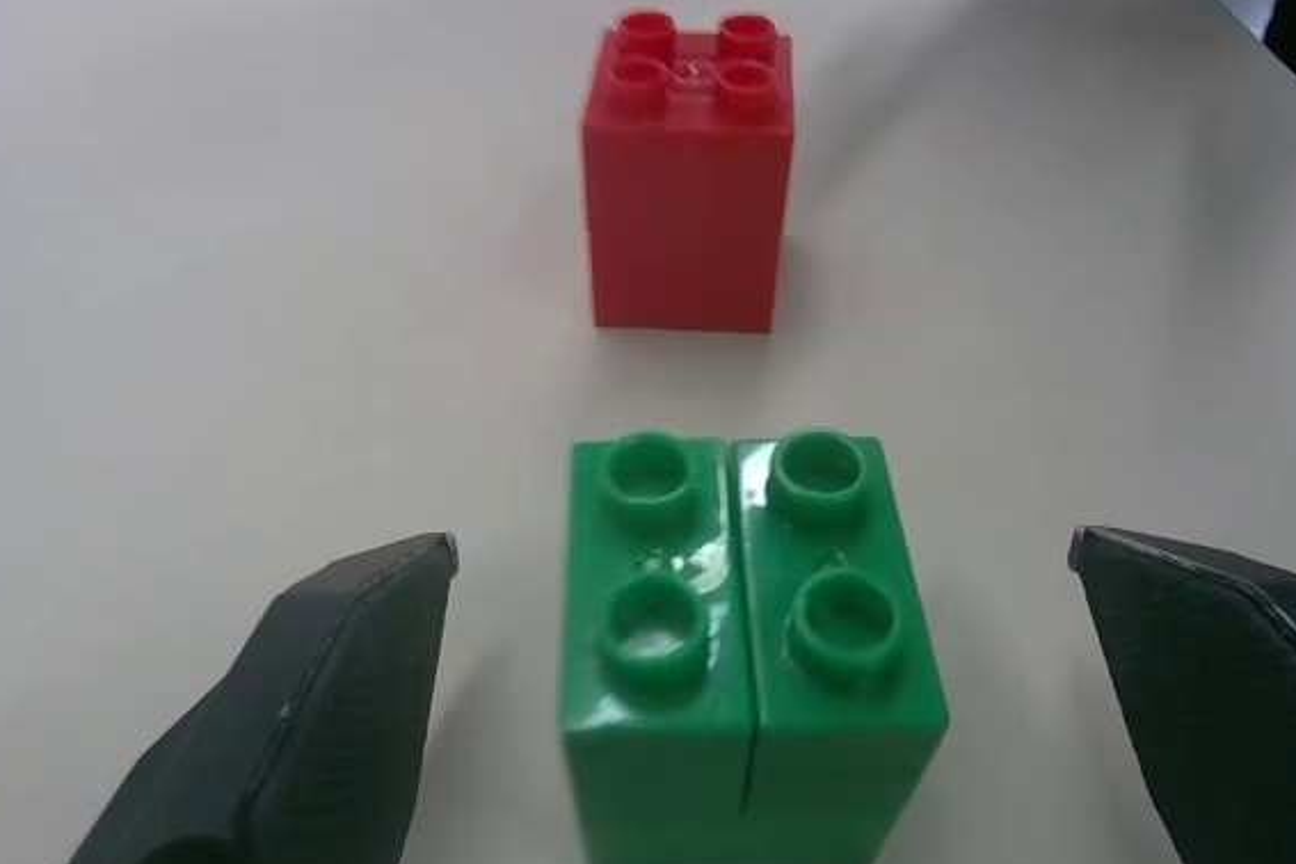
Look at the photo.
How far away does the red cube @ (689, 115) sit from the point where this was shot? 13.5 centimetres
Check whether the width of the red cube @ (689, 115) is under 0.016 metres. no
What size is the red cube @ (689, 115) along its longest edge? 4.8 centimetres
